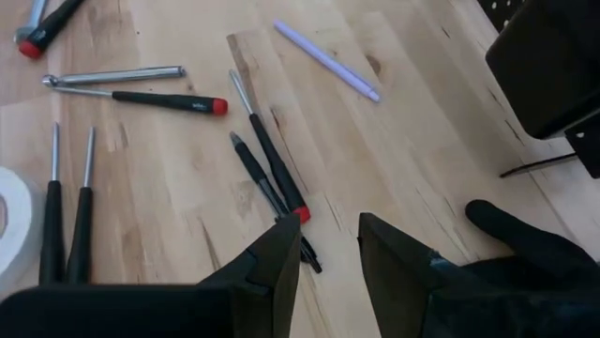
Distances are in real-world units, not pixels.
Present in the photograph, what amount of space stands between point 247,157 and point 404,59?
7.69 inches

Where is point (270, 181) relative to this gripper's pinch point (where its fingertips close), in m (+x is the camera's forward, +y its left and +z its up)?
(0.153, 0.037, 0.009)

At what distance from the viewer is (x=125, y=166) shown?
264mm

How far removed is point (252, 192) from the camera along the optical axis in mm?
259

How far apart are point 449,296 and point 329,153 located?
224 millimetres

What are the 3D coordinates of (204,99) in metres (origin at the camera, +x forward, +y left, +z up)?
(0.275, 0.088, 0.064)

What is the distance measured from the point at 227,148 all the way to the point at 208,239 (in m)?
0.08

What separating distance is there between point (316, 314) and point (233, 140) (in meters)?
0.16

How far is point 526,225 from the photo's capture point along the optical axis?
0.776 feet

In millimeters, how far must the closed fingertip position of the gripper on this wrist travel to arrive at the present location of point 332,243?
142

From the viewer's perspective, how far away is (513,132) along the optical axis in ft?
0.95

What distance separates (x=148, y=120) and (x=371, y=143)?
20.9 cm

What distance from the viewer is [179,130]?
27.9cm

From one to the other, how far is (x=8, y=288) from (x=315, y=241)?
0.753 feet

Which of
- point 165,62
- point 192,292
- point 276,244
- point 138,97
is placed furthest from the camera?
point 165,62

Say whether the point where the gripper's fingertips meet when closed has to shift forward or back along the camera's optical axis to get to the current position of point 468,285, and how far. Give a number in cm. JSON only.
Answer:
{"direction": "back", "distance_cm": 5.1}

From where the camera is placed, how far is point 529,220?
0.26m

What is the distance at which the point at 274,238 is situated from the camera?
81 mm

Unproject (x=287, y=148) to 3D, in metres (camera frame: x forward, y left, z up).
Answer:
(0.275, 0.013, 0.019)

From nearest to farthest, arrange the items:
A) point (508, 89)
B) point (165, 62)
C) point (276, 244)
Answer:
point (276, 244) → point (508, 89) → point (165, 62)

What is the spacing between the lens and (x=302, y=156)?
0.27 m

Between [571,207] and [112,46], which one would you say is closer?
[571,207]

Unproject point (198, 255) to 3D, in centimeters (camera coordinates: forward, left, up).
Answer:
(23.8, 8.1, -6.7)

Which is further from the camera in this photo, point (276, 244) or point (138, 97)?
point (138, 97)

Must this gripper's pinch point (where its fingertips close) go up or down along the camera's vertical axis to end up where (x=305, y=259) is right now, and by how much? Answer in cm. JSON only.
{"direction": "down", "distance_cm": 5.2}

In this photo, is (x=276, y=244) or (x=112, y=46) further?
(x=112, y=46)

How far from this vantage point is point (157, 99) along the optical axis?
28.0cm
